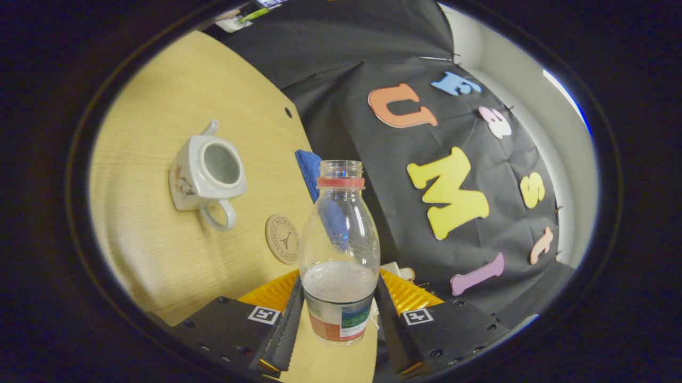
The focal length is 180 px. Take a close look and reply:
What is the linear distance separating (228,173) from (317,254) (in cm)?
12.4

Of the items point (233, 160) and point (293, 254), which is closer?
point (233, 160)

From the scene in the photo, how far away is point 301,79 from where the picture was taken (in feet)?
2.653

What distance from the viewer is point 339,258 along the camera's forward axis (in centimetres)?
10.3

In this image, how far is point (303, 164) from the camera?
1.674 feet

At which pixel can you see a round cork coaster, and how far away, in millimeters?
(282, 239), 266 millimeters

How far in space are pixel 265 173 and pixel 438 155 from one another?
0.702m

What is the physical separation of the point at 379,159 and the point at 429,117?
0.409 meters

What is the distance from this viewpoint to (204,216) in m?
0.132

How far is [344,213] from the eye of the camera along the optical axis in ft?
0.358

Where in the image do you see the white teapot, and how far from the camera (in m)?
(205, 173), 0.099 m

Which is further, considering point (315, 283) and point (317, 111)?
point (317, 111)

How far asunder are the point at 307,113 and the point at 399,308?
939 millimetres

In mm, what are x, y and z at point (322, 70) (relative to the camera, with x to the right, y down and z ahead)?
(-124, -878, 784)

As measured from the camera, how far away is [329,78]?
81.7 centimetres

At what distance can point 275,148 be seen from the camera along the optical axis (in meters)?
0.415

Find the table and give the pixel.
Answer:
(160, 255)

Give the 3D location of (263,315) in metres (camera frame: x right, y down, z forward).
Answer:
(-0.040, 0.070, 0.061)

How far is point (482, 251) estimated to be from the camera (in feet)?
1.773

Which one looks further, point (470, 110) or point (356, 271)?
point (470, 110)
